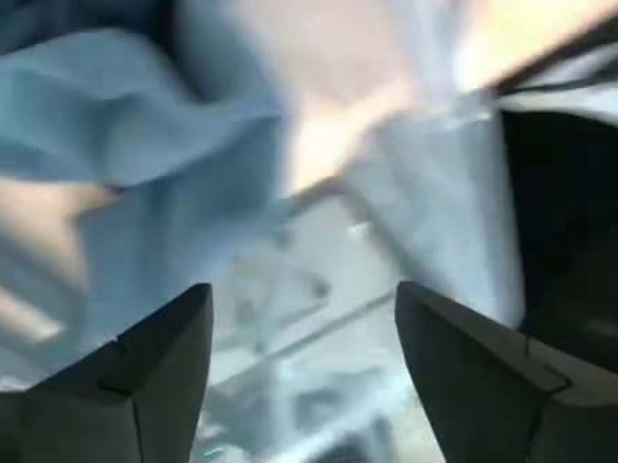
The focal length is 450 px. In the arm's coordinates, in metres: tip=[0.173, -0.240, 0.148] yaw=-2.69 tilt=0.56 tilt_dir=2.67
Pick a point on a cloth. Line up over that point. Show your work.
Cloth: at (126, 106)
Spot straight below the gripper: (176, 65)
Gap right in the picture: about -0.026 m
Gap up in the picture: about -0.007 m
Picture right, in the arm's axes = (cos(yaw), sin(yaw)) = (cos(-2.69), sin(-2.69)) = (-0.900, -0.436)
Picture up, in the arm's axes = (-sin(yaw), cos(yaw)) = (0.436, -0.900)
Move = gap right * picture right + gap up * picture up = -0.026 * (-0.900, -0.436) + (-0.007) * (0.436, -0.900) = (0.020, 0.018) m
Goal = tip + move = (0.173, -0.240) + (0.020, 0.018) = (0.193, -0.222) m
Length of the move = sqrt(0.020^2 + 0.018^2) = 0.027 m
Lined up before moving (within 0.02 m)? 0.027 >= 0.02, so no
